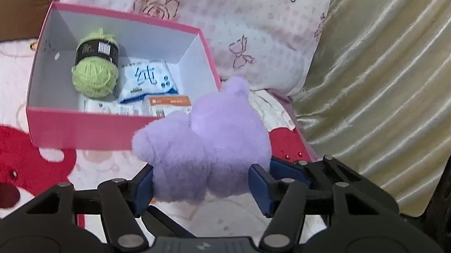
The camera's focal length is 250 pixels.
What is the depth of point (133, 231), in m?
0.07
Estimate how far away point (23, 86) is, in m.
0.33
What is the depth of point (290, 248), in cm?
5.5
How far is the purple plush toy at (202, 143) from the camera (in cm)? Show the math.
Real size ≈ 5.8 cm
Opposite edges: (188, 114), (228, 196)
Size in pixels = √((228 − 188)² + (196 − 114)²) = 91 px
Distance = focal length × real size ÷ size in pixels = 250 × 5.8 ÷ 91 = 15.9 cm
